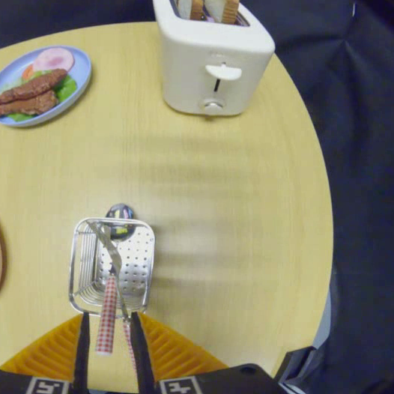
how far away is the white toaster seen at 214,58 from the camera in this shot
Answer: 218 mm
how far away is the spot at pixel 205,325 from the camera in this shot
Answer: 294 mm
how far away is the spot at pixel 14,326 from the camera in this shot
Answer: 239 mm
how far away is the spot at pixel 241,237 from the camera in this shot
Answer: 326 mm
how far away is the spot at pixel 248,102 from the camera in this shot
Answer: 321 mm
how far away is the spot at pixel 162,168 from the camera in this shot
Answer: 328 mm
